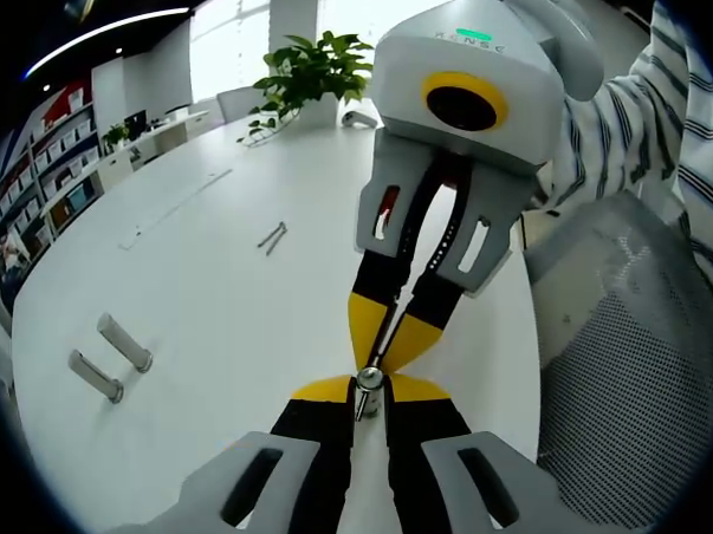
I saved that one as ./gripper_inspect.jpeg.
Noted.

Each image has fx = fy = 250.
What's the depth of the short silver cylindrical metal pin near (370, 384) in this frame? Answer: Approx. 4.6 in.
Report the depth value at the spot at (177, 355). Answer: Approx. 6.9 in.
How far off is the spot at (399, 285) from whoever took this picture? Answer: Approx. 4.8 in.
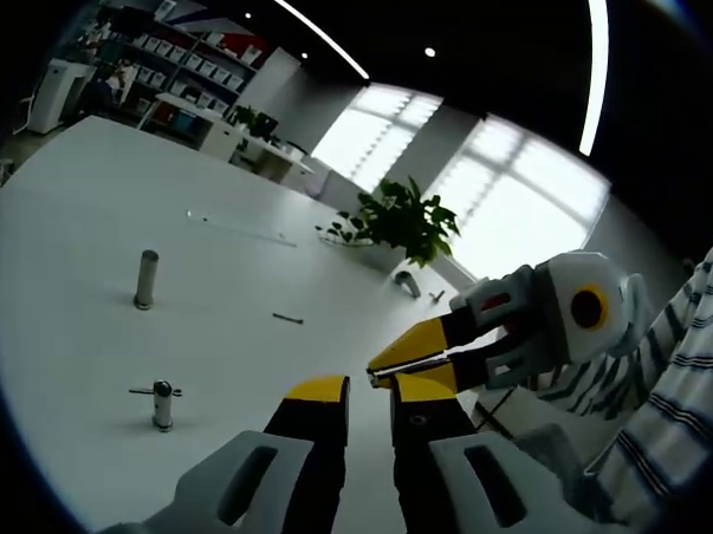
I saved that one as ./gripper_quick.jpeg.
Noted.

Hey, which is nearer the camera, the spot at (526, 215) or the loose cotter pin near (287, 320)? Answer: The loose cotter pin near (287, 320).
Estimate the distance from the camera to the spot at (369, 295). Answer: Approx. 25.8 in.
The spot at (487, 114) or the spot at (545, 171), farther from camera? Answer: The spot at (487, 114).
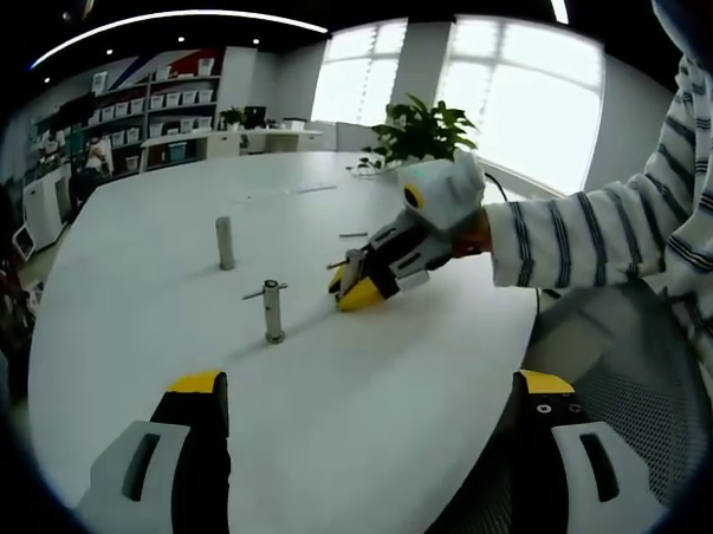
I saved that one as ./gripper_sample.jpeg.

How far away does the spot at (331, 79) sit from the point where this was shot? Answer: Approx. 130.1 in.
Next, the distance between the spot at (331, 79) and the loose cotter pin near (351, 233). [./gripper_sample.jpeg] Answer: Approx. 165.6 in.
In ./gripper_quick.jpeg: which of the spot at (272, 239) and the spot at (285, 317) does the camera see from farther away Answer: The spot at (272, 239).
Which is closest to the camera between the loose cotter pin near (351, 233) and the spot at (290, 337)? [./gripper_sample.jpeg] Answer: The spot at (290, 337).
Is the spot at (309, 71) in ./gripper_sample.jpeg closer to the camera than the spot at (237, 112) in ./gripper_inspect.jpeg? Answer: No.
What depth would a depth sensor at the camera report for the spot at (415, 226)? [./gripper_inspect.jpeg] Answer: Approx. 4.8 in.
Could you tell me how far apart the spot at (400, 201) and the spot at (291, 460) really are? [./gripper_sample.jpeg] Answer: Approx. 25.5 in.
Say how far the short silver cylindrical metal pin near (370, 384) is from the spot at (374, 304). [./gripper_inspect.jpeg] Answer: Approx. 1.6 in.
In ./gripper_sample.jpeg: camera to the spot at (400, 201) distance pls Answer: Approx. 26.5 in.
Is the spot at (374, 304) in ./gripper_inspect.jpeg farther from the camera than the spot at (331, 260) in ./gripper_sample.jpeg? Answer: No.
